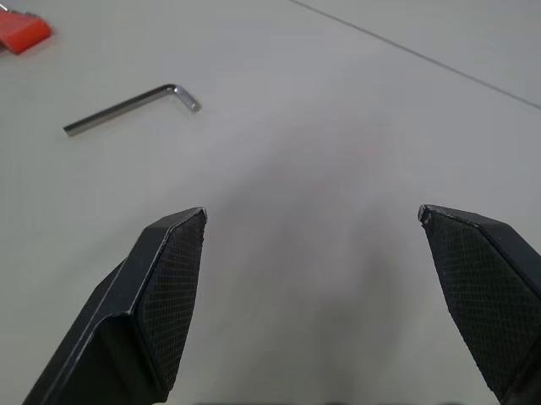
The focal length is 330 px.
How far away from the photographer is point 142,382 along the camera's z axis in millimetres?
64

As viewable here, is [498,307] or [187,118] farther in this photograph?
[187,118]

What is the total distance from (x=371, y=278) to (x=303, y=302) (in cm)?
2.9

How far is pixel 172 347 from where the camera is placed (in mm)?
71

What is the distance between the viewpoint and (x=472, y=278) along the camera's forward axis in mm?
76

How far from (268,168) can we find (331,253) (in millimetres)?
57

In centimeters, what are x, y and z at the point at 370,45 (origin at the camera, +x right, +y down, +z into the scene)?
(7.8, -11.7, 24.8)

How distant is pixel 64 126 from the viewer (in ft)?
0.597

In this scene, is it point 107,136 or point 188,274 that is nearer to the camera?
point 188,274

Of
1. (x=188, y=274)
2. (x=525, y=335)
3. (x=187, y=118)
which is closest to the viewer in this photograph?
(x=525, y=335)

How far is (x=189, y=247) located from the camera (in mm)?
87

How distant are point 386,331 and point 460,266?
4.7 cm

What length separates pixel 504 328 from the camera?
0.214ft

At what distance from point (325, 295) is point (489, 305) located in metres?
0.066

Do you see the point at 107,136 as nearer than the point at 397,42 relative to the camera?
Yes

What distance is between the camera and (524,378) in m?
0.061

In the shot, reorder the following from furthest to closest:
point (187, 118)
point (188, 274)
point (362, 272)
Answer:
point (187, 118) > point (362, 272) > point (188, 274)

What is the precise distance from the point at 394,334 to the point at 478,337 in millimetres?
45

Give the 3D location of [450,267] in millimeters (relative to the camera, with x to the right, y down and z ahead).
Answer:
(48, 17, 86)

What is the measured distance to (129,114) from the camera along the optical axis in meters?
0.193

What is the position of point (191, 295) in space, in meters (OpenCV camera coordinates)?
(-0.019, 0.024, 0.086)

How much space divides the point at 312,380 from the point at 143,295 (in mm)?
72

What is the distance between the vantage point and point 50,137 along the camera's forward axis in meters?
0.180
